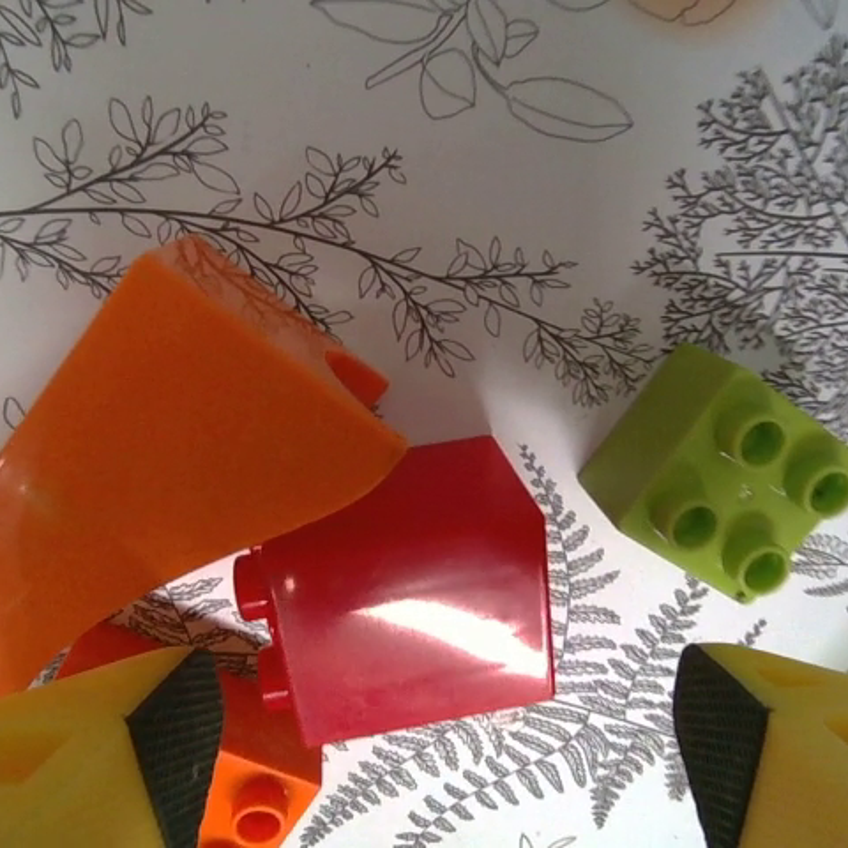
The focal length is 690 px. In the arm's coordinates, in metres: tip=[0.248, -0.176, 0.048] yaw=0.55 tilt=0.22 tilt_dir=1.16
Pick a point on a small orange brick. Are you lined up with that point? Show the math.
Small orange brick: at (260, 804)
Spot straight below the gripper: (443, 664)
Offset right in the image ≈ -0.029 m
Offset up in the image ≈ -0.032 m
Image right, in the arm's axes = (cos(yaw), sin(yaw)) = (cos(0.55), sin(0.55)) = (0.853, 0.523)
Image up, in the arm's axes = (-sin(yaw), cos(yaw)) = (-0.523, 0.853)
Move = offset right × image right + offset up × image up = -0.029 × (0.853, 0.523) + (-0.032) × (-0.523, 0.853) = (-0.008, -0.042) m
Target = tip + move = (0.248, -0.176) + (-0.008, -0.042) = (0.240, -0.218) m
Distance to move = √((-0.008)² + (-0.042)²) = 0.043 m
Lined up (within 0.02 m)? 0.043 ≥ 0.02, so no
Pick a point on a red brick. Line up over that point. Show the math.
Red brick: at (410, 619)
Spot straight below the gripper: (443, 664)
Offset right in the image ≈ -0.004 m
Offset up in the image ≈ 0.008 m
Image right, in the arm's axes = (cos(yaw), sin(yaw)) = (cos(0.55), sin(0.55)) = (0.853, 0.523)
Image up, in the arm's axes = (-sin(yaw), cos(yaw)) = (-0.523, 0.853)
Move = offset right × image right + offset up × image up = -0.004 × (0.853, 0.523) + 0.008 × (-0.523, 0.853) = (-0.008, 0.005) m
Target = tip + move = (0.248, -0.176) + (-0.008, 0.005) = (0.240, -0.171) m
Distance to move = √((-0.008)² + 0.005²) = 0.009 m
Lined up to begin with (within 0.02 m)? 0.009 < 0.02, so yes
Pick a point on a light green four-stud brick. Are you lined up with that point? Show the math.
Light green four-stud brick: at (723, 469)
Spot straight below the gripper: (443, 664)
Offset right in the image ≈ 0.048 m
Offset up in the image ≈ 0.021 m
Image right, in the arm's axes = (cos(yaw), sin(yaw)) = (cos(0.55), sin(0.55)) = (0.853, 0.523)
Image up, in the arm's axes = (-sin(yaw), cos(yaw)) = (-0.523, 0.853)
Move = offset right × image right + offset up × image up = 0.048 × (0.853, 0.523) + 0.021 × (-0.523, 0.853) = (0.030, 0.043) m
Target = tip + move = (0.248, -0.176) + (0.030, 0.043) = (0.278, -0.133) m
Distance to move = √(0.030² + 0.043²) = 0.052 m
Lined up (within 0.02 m)? 0.052 ≥ 0.02, so no
